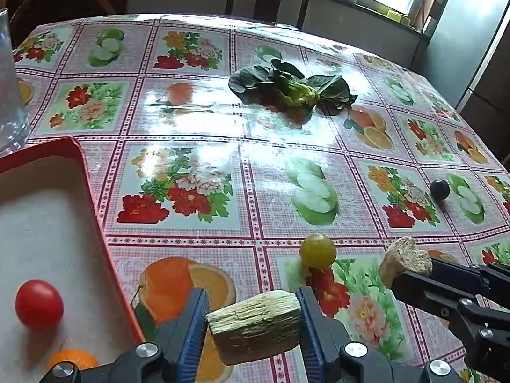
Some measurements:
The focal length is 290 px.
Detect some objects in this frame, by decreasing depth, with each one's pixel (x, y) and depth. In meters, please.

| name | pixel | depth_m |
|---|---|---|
| green leafy vegetable | [281, 82] | 0.345 |
| green grape | [317, 251] | 0.206 |
| red tomato | [39, 305] | 0.129 |

